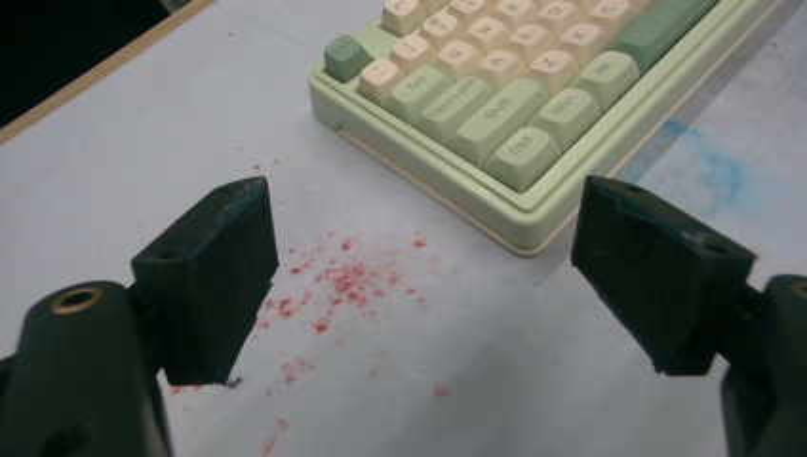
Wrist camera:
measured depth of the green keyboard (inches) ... 6
